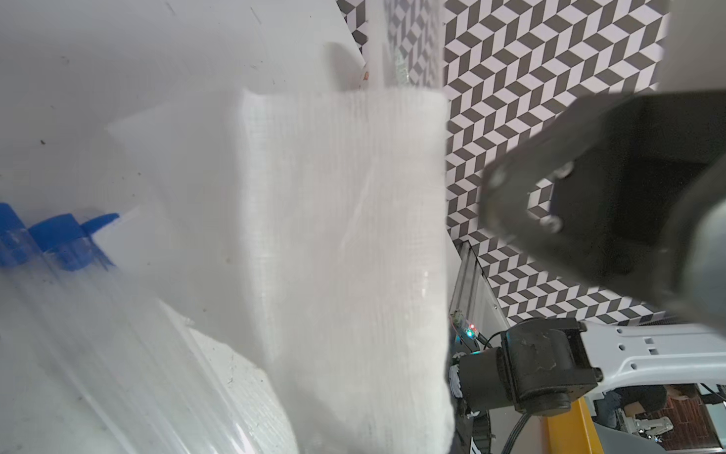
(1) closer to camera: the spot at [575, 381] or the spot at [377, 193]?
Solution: the spot at [377, 193]
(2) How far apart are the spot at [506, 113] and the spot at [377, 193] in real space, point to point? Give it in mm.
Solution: 541 millimetres
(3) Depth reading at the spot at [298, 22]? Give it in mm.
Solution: 390 millimetres
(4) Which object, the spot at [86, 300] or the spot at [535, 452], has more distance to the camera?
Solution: the spot at [535, 452]
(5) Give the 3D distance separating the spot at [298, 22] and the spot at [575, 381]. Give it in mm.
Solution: 453 millimetres
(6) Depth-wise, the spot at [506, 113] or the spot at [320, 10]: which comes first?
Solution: the spot at [320, 10]
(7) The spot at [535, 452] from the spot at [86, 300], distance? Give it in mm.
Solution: 618 millimetres
